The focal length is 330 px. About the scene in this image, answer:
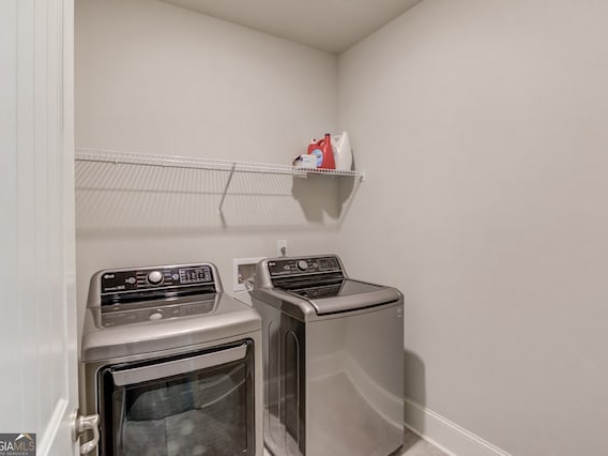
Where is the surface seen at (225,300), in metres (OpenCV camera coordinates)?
(-0.39, 0.36, 1.63)

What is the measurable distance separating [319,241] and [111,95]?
1.59m

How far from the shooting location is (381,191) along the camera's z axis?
7.21 ft

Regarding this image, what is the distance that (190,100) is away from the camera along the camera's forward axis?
2020 millimetres

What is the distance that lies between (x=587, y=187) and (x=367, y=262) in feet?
4.29

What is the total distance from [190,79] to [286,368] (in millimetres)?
1756

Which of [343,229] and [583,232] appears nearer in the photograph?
[583,232]

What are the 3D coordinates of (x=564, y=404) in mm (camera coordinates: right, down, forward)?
(1067, 720, 1325)

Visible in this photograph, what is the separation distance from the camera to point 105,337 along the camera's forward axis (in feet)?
3.74

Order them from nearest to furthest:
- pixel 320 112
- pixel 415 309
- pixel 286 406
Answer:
pixel 286 406, pixel 415 309, pixel 320 112

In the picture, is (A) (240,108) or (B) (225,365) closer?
(B) (225,365)

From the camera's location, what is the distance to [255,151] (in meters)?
2.24

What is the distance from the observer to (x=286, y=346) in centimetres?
165

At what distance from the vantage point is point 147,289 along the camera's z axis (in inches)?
66.2

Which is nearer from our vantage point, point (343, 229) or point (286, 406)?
point (286, 406)

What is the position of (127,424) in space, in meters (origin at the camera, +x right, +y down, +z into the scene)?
(-0.63, 0.70, 1.19)

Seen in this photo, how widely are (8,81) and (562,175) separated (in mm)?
1689

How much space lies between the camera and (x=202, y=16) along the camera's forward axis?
6.76 feet

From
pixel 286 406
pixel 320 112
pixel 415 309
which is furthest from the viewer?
pixel 320 112

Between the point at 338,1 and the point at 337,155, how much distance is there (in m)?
0.91

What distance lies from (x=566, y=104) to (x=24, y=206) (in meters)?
1.74

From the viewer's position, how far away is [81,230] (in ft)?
5.77

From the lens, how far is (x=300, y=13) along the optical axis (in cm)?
205
